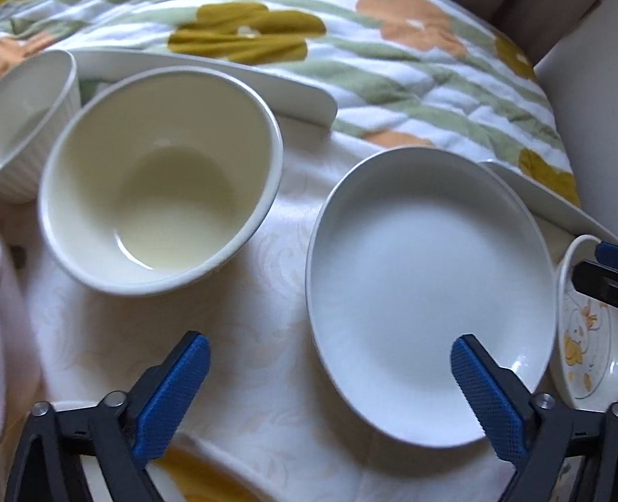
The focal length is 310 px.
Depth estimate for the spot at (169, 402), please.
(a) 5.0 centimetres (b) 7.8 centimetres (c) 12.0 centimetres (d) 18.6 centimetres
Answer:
(b) 7.8 centimetres
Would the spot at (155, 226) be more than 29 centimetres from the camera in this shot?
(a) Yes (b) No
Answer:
(b) No
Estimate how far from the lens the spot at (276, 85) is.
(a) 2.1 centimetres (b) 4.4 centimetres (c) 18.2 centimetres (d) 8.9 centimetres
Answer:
(c) 18.2 centimetres
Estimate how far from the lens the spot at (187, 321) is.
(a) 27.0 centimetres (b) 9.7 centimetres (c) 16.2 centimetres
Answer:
(c) 16.2 centimetres
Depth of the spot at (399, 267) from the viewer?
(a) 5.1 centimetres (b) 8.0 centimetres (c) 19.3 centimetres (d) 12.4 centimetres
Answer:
(c) 19.3 centimetres
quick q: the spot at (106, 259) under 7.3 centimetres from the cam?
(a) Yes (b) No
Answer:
(b) No
